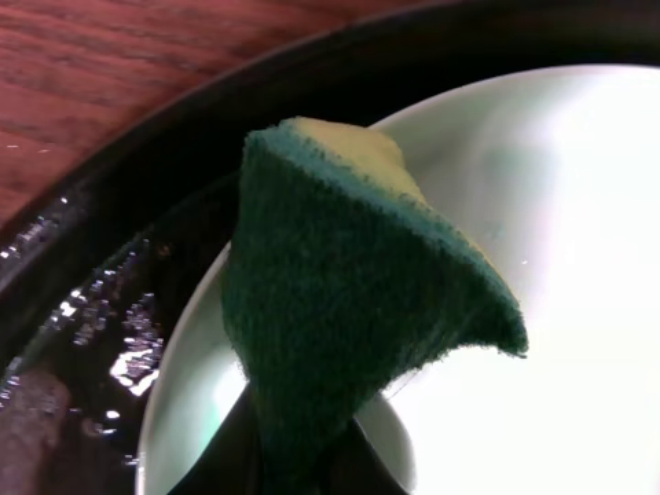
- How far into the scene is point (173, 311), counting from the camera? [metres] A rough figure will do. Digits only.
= 0.10
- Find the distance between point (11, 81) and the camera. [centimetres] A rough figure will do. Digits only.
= 9
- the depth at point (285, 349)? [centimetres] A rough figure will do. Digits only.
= 7
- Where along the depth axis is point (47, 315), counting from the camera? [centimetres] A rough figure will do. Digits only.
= 9
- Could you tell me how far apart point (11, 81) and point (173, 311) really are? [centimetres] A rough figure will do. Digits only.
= 6
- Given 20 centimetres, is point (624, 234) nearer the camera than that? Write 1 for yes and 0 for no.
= 1
